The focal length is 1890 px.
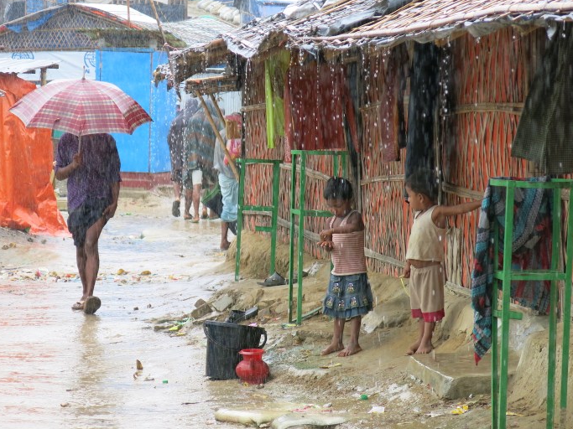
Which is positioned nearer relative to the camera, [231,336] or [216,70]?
[231,336]

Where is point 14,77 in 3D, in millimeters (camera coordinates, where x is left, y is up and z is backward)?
(4892, 2469, -34035)

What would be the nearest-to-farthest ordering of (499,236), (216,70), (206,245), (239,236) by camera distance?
(499,236)
(239,236)
(206,245)
(216,70)

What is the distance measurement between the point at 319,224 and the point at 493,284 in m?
11.7

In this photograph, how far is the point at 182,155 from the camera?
38394mm

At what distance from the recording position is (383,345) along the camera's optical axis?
14927 mm

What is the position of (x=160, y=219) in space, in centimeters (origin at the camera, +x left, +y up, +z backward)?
(270, -10, -4061)

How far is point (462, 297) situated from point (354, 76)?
425 cm

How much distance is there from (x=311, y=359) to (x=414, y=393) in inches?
110

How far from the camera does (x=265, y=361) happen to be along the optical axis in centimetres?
1559

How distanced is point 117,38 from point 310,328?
1294 inches

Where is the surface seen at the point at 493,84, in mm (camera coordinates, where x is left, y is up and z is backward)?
(-1500, 945, -13710)

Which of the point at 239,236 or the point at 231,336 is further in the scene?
the point at 239,236

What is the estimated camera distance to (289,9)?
1826cm

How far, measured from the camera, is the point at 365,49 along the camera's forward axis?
15080mm

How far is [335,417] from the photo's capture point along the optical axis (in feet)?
38.2

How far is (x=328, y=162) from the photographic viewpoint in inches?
798

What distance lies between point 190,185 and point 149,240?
15.1ft

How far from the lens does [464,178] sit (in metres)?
14.8

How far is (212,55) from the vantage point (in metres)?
20.7

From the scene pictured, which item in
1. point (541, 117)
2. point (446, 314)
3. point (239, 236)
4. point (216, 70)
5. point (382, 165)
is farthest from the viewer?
point (216, 70)

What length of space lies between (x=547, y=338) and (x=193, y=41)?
114ft

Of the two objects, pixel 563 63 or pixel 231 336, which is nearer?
pixel 563 63
